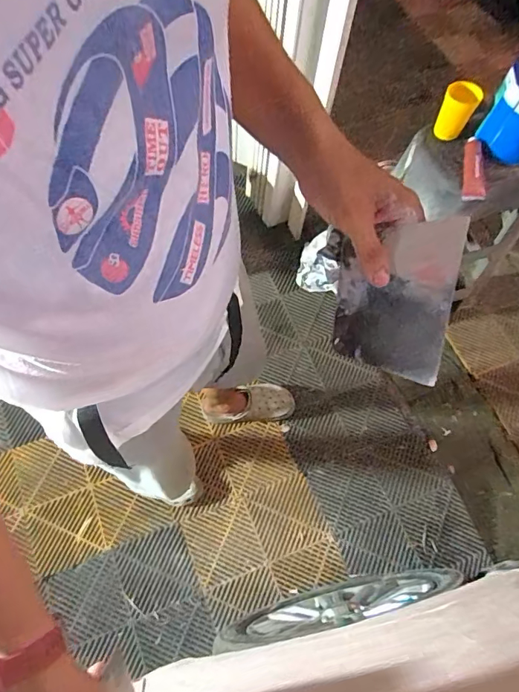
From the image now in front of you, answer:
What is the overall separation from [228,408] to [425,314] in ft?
3.196

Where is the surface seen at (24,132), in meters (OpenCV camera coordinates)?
(-0.108, -0.097, 0.208)

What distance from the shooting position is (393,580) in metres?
1.086

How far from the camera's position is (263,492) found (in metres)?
1.340

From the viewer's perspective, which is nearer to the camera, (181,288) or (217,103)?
(217,103)

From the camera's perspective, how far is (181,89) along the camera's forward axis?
292 mm

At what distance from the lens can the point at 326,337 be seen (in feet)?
5.167

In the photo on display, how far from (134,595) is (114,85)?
127.4 centimetres

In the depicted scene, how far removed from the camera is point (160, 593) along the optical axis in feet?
3.895

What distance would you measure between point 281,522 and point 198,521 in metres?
0.250

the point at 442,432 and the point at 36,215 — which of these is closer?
the point at 36,215

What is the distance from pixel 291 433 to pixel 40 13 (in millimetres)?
1327

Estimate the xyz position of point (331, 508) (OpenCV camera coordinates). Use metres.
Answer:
(0.216, 0.492, 1.326)

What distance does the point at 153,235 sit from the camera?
13.07 inches

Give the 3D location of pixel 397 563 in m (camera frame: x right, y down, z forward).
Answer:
(0.391, 0.625, 1.255)

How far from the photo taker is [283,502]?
1.326 meters

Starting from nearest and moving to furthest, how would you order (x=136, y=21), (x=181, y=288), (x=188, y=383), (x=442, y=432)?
1. (x=136, y=21)
2. (x=181, y=288)
3. (x=188, y=383)
4. (x=442, y=432)

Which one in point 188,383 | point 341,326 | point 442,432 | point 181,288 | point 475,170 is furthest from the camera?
point 442,432

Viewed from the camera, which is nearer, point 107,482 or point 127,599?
point 127,599

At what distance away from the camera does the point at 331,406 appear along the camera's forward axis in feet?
4.921

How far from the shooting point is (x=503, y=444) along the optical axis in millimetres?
1508

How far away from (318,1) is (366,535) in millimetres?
1336

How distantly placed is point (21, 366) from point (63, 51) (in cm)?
26.9
